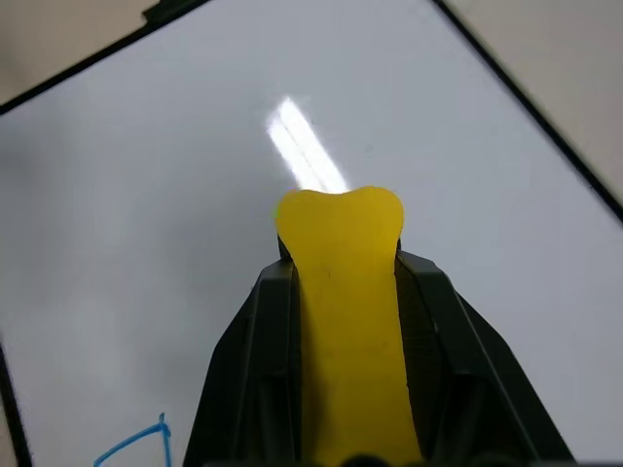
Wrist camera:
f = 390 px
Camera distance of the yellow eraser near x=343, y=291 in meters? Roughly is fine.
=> 0.09 metres
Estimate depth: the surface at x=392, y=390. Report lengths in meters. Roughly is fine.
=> 0.08 metres
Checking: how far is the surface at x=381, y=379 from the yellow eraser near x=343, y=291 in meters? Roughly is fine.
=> 0.02 metres
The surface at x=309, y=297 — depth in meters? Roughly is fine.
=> 0.09 metres
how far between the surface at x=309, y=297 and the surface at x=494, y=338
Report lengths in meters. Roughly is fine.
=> 0.04 metres
